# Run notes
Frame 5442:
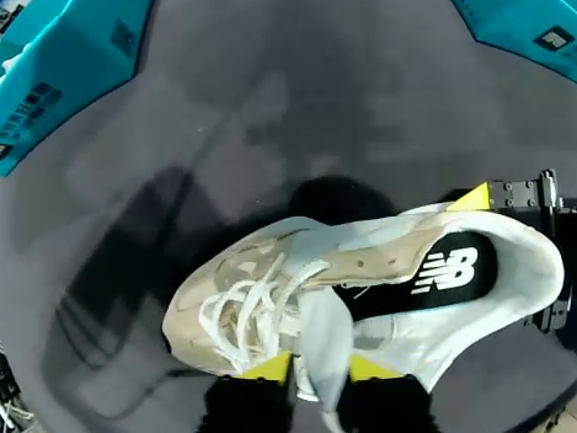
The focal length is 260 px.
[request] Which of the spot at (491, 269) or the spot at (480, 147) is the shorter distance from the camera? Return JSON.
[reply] {"estimate": "spot at (491, 269)"}
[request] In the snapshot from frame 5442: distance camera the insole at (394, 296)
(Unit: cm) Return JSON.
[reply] {"estimate_cm": 17.5}
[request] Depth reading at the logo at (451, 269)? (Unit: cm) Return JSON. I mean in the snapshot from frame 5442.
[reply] {"estimate_cm": 16.7}
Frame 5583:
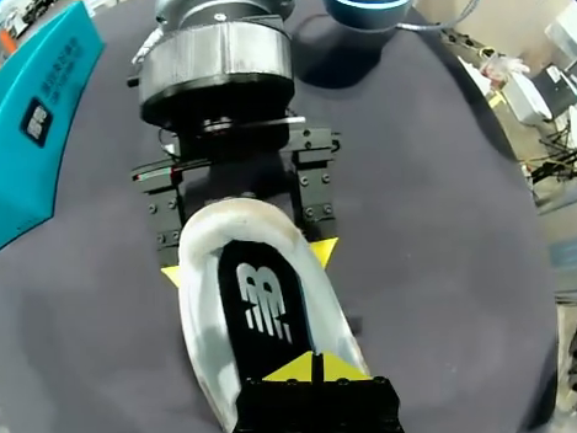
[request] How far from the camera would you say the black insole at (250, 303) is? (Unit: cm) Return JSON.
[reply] {"estimate_cm": 17.0}
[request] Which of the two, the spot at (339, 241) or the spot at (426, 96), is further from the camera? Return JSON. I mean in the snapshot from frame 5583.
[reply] {"estimate": "spot at (426, 96)"}
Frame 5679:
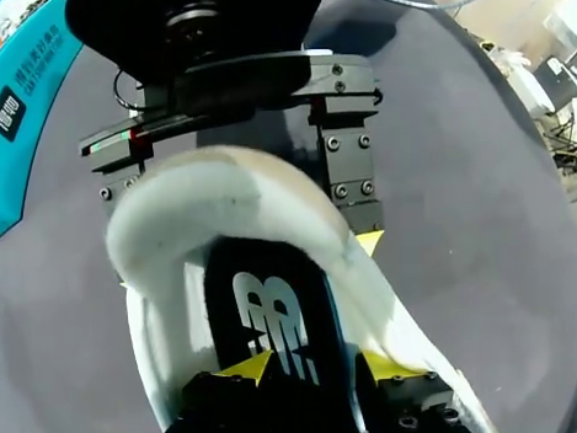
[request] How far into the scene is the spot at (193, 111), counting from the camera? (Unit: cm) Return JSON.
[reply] {"estimate_cm": 8.4}
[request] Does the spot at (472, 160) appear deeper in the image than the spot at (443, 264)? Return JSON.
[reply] {"estimate": true}
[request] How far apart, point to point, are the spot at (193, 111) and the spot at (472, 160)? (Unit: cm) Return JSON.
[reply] {"estimate_cm": 22.6}
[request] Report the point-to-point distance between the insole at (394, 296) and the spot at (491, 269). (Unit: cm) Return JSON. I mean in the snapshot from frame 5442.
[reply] {"estimate_cm": 8.7}
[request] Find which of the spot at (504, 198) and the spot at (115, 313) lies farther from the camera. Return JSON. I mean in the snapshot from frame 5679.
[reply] {"estimate": "spot at (504, 198)"}
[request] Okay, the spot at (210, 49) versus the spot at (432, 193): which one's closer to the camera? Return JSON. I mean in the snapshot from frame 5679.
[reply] {"estimate": "spot at (210, 49)"}
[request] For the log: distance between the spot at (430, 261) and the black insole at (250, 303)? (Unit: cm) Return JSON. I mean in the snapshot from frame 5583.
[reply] {"estimate_cm": 17.3}
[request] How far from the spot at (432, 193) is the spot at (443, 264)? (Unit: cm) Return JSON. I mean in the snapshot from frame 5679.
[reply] {"estimate_cm": 5.4}
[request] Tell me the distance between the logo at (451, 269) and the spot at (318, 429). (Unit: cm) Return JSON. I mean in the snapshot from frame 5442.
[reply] {"estimate_cm": 21.8}
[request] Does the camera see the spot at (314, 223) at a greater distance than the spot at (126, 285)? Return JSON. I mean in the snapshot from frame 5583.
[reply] {"estimate": false}
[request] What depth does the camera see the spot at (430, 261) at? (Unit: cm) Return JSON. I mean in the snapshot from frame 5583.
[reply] {"estimate_cm": 22.2}
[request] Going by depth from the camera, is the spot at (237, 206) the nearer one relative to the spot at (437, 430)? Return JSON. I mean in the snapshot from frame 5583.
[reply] {"estimate": true}
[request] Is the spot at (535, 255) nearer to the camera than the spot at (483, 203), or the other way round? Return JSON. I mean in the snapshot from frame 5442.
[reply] {"estimate": "spot at (535, 255)"}
